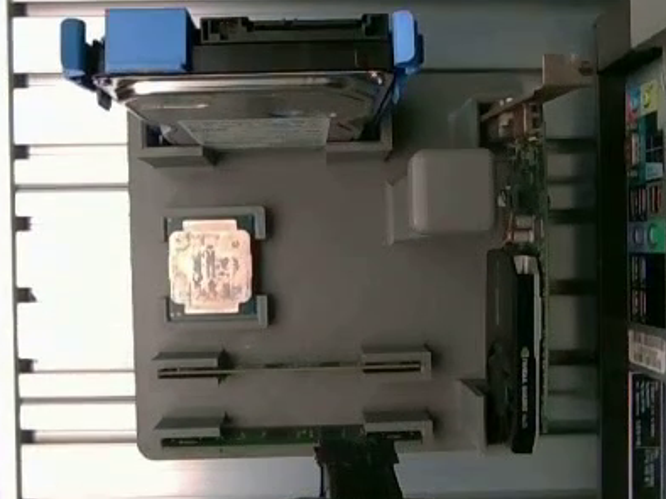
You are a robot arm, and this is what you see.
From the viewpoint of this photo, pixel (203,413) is 360 millimeters away.
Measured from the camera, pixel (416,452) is 368 millimeters away.
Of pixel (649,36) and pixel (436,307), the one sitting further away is pixel (436,307).
